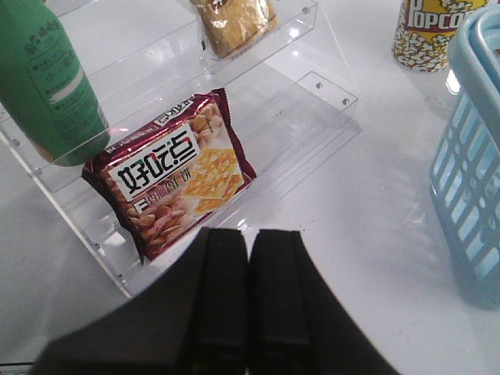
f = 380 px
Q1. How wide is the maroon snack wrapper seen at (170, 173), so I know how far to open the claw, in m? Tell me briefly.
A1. 0.136 metres wide.

